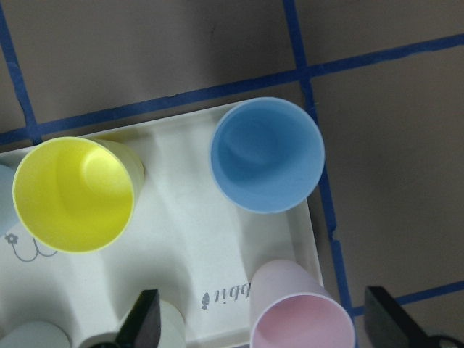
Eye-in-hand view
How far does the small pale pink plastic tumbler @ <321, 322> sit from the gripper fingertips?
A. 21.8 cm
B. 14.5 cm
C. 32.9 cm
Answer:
B.
